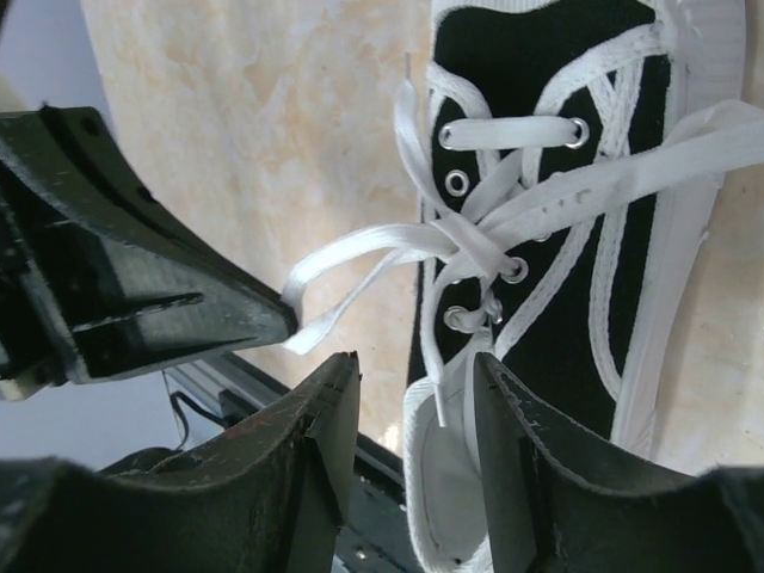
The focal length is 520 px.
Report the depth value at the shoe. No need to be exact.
0.14 m
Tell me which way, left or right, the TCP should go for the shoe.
right
